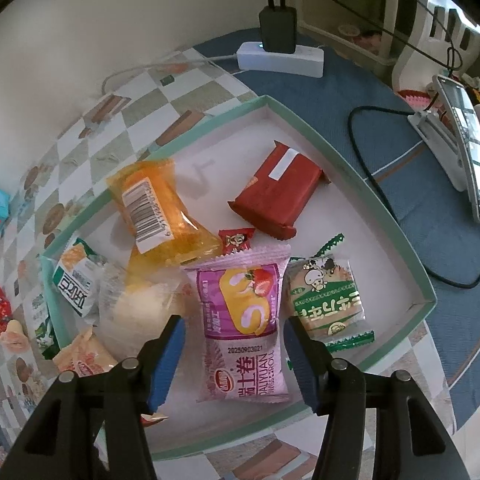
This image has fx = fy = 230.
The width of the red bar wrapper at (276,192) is 0.04 m.
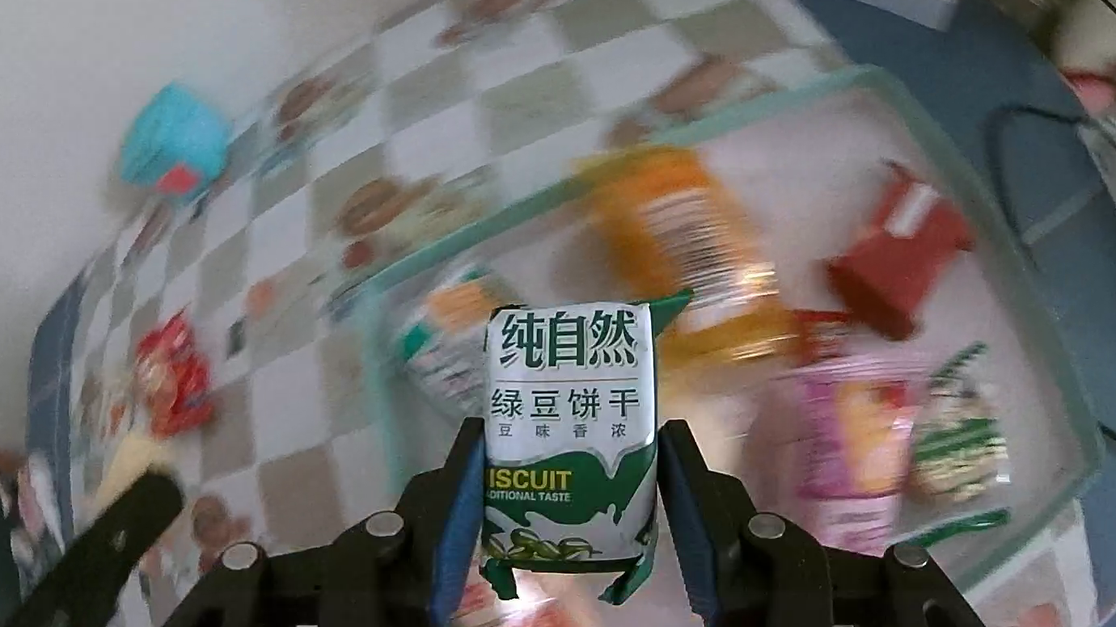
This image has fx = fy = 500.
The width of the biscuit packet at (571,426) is 0.04 m.
